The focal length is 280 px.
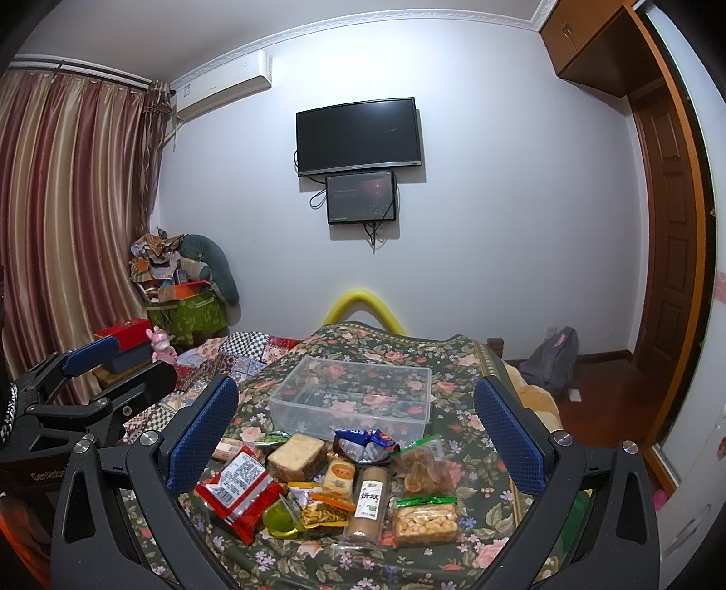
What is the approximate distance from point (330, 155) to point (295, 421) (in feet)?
4.81

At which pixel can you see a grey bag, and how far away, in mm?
(551, 358), 1239 mm

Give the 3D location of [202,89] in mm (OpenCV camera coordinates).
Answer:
(-1137, -1577, 1404)

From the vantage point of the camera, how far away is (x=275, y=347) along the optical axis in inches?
45.66

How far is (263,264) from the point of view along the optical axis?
1.79 m

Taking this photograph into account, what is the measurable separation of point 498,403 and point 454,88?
185.2 cm

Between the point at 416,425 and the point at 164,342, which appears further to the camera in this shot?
the point at 164,342

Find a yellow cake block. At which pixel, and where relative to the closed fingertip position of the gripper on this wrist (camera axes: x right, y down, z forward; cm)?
(296, 456), offset (-8.3, 18.1, 21.4)

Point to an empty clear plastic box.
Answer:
(354, 392)

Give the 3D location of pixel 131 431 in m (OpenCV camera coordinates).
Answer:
(-0.681, 0.397, 0.582)

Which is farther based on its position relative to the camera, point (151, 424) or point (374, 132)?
point (374, 132)

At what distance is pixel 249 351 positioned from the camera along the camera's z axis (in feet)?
3.72

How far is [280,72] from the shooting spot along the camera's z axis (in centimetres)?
142.7

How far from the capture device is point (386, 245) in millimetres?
1608

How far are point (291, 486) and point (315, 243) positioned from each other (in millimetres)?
1523

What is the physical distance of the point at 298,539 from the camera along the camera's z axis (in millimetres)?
233

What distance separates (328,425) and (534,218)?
63.74 inches

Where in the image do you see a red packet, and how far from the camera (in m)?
(238,492), 0.257 m

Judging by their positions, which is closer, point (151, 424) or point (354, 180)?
point (151, 424)

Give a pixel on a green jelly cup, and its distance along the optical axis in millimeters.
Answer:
(278, 519), 236 millimeters

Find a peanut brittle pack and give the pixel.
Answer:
[424, 519]

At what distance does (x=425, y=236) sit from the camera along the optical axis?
1.55m

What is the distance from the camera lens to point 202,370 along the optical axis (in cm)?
108.7
